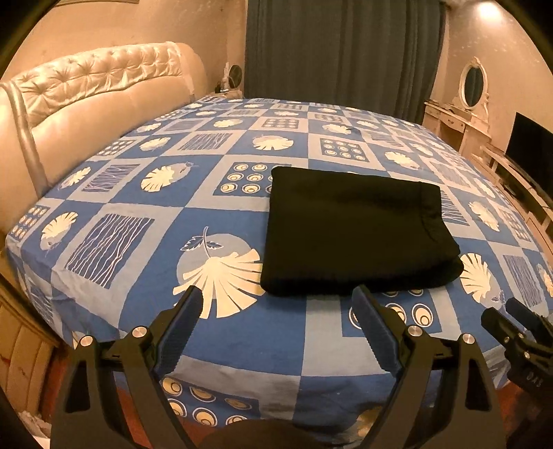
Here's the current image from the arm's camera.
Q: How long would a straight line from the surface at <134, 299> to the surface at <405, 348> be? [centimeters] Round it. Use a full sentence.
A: The surface at <405, 348> lies at a distance from the surface at <134, 299> of about 29 centimeters.
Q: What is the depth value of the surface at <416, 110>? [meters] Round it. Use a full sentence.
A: The estimated depth of the surface at <416, 110> from the camera is 2.29 meters.
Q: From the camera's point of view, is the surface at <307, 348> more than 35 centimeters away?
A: no
